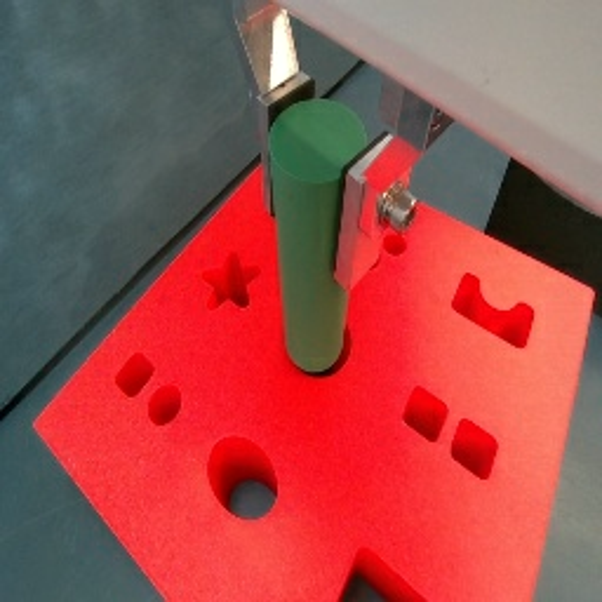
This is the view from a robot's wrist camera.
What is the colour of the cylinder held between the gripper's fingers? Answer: The cylinder is green.
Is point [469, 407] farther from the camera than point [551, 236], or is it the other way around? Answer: Point [551, 236] is the farther one.
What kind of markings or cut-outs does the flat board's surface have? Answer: The board's surface has cut-out holes in various shapes, including a star and rounded squares.
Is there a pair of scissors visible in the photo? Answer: No, there is no pair of scissors visible in the photo.
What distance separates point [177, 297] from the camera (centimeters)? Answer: Approximately 23.0 cm.
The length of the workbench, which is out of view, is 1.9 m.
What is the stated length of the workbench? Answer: 1.9 m
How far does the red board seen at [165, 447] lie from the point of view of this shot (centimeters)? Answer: It's about 18.4 cm away.
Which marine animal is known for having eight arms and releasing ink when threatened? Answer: The octopus
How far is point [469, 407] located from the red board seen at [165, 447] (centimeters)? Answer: Close to 15.3 cm.
